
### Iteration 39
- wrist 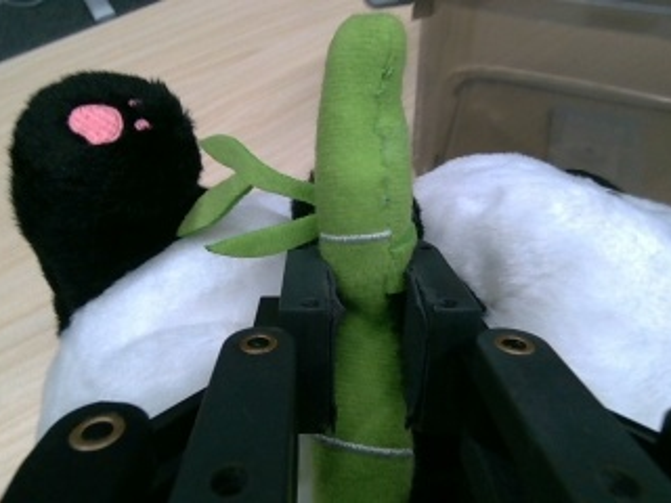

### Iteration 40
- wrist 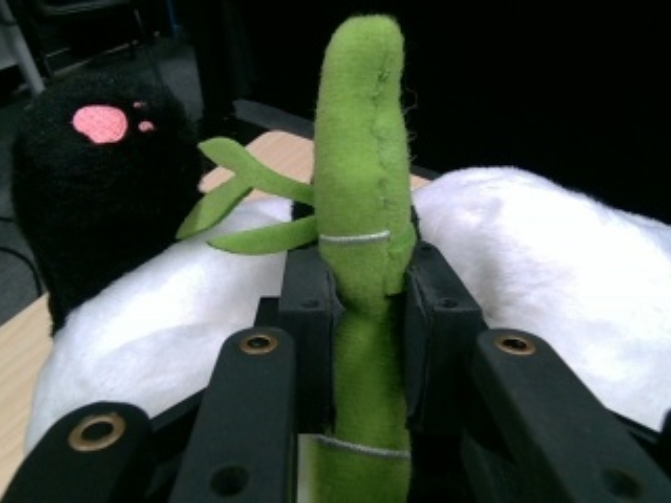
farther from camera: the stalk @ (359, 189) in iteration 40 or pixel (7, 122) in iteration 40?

Farther: pixel (7, 122) in iteration 40


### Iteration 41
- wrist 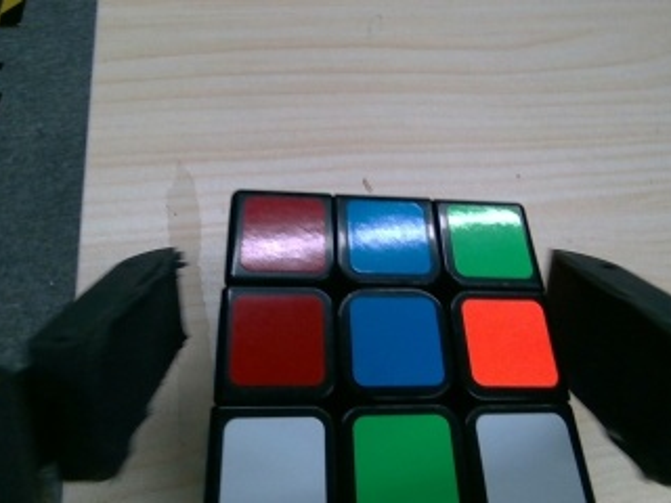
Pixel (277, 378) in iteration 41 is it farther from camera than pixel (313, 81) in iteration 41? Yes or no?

No

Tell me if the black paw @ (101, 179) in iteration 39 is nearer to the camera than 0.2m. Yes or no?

Yes

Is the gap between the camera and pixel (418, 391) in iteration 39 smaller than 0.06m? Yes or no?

No

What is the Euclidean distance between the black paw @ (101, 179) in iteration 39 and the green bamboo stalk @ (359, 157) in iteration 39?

~0.054m

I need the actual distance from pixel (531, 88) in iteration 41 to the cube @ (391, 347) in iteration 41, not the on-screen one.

About 0.156m apart.

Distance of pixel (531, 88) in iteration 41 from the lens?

About 0.186m.

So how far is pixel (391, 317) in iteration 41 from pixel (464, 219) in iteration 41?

About 0.025m, straight-line.

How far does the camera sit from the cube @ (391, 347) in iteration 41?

0.073m, roughly.

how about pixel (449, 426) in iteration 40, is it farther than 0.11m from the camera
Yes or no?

No

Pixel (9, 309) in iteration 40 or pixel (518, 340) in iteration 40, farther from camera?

Pixel (9, 309) in iteration 40 is the farther one.

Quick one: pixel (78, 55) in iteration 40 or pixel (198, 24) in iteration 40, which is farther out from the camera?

It's pixel (78, 55) in iteration 40.

